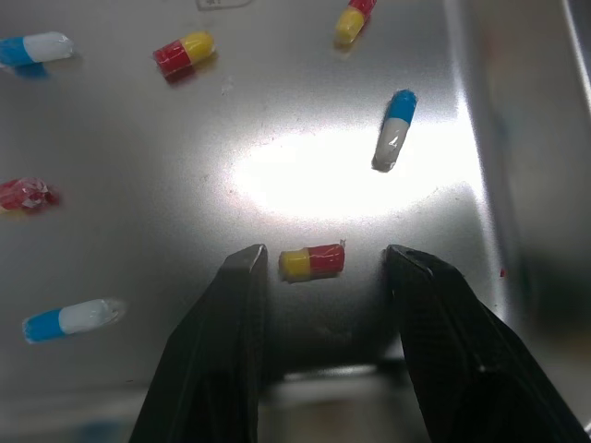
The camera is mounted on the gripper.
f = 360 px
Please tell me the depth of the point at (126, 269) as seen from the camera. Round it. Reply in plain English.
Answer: Roughly 10 centimeters from the viewpoint.
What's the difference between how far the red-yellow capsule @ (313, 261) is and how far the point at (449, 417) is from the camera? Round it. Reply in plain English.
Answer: Close to 3 centimeters.
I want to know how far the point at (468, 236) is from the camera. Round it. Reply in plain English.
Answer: I'd estimate 10 centimeters.
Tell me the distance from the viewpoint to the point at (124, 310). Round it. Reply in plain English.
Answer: Maybe 10 centimeters.
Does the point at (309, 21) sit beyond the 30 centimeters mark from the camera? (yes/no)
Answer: no
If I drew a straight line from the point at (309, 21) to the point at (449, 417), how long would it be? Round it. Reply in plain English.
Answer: I get 11 centimeters.
